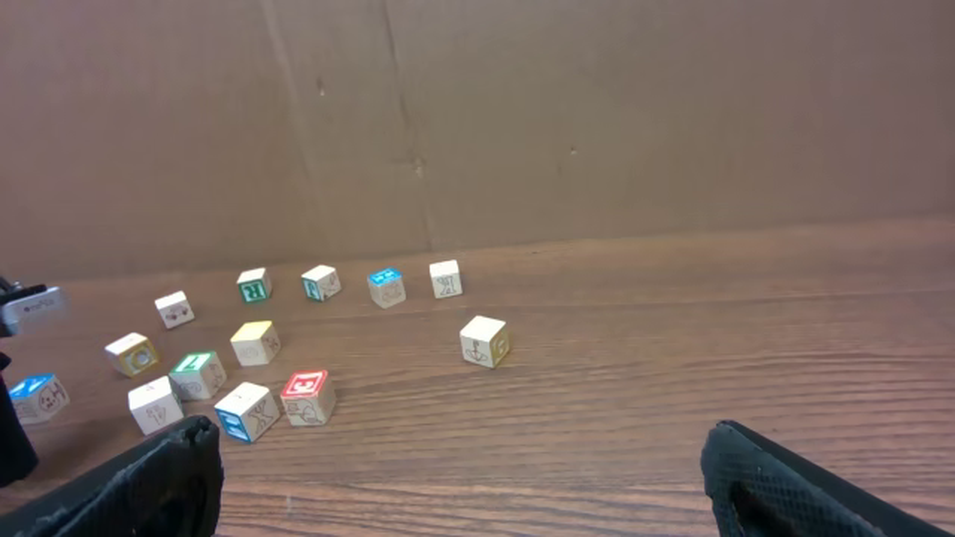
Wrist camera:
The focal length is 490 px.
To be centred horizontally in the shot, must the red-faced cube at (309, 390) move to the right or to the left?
right
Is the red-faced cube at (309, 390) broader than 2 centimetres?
yes
